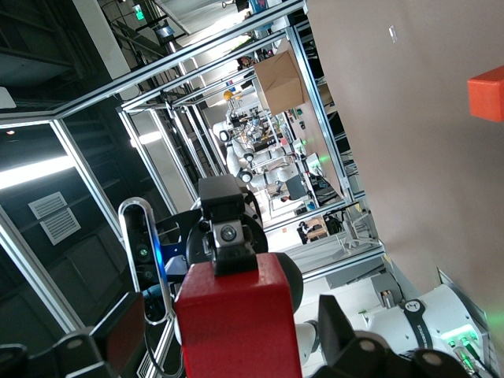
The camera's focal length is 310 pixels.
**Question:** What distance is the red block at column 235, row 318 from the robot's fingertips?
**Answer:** It measures 1.3 in.

